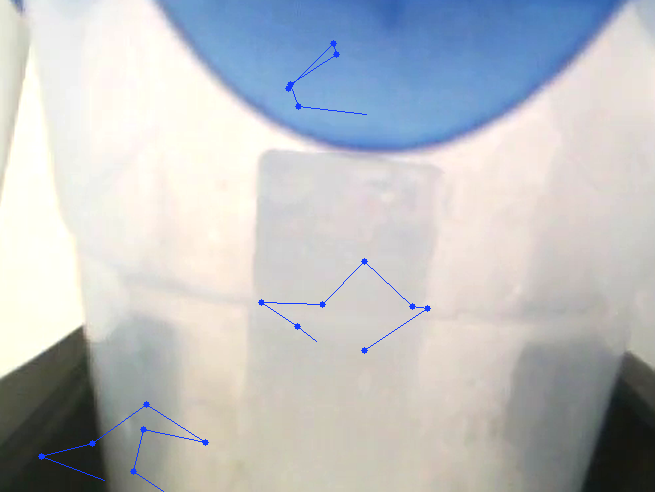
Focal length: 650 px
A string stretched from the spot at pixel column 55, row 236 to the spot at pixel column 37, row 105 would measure 10 centimetres.
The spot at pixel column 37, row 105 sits 42 centimetres from the camera.
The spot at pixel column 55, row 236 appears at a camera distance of 38 centimetres.
